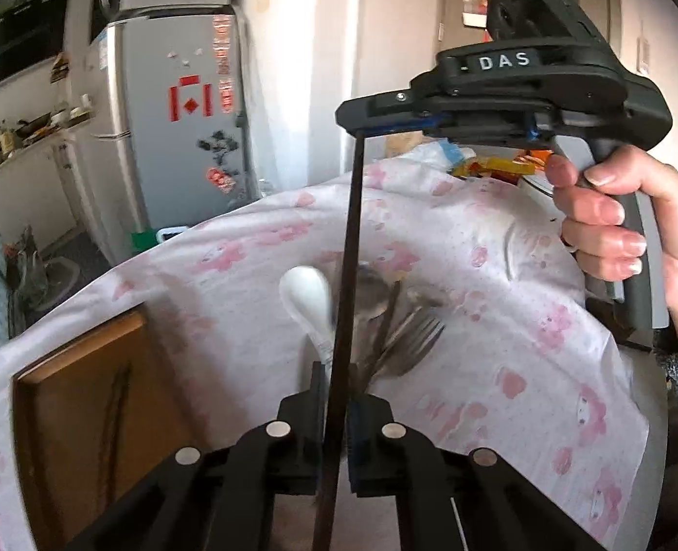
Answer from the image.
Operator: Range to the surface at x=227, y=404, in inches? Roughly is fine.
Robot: approx. 8 inches
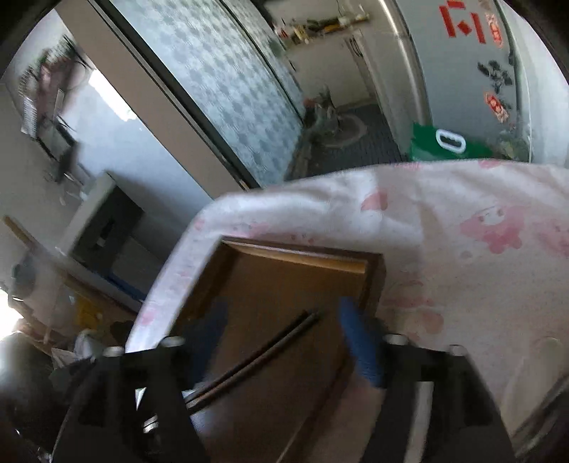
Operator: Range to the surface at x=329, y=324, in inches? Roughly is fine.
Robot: approx. 6 inches
